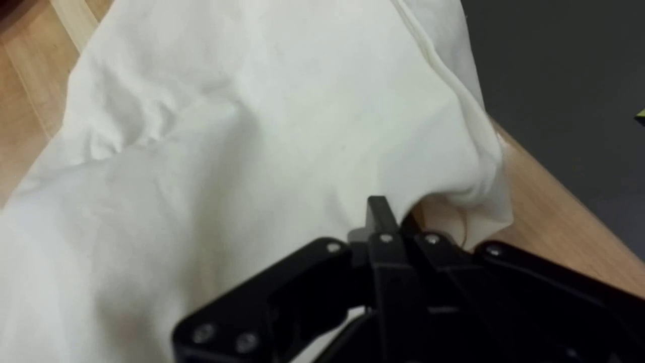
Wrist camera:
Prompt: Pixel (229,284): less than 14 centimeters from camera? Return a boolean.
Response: False

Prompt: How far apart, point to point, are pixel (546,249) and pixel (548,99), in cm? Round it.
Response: roughly 118 centimeters

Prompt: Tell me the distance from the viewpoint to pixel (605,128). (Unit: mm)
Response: It's about 1139 millimeters away.

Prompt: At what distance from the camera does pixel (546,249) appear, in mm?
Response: The camera is 208 millimeters from pixel (546,249).

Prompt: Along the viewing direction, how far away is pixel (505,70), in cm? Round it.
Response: Roughly 121 centimeters.

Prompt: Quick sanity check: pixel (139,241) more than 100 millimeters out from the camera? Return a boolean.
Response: True

